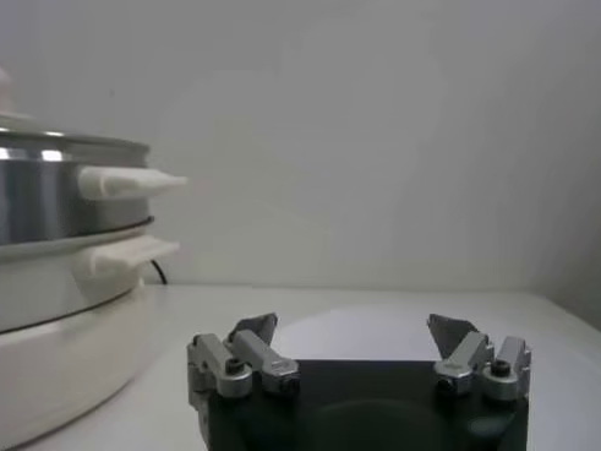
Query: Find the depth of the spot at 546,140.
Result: 631 mm
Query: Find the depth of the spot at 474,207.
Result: 657 mm
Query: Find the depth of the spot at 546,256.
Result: 657 mm
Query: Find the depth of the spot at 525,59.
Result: 616 mm
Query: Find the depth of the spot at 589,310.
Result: 665 mm
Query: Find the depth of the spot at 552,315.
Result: 545 mm
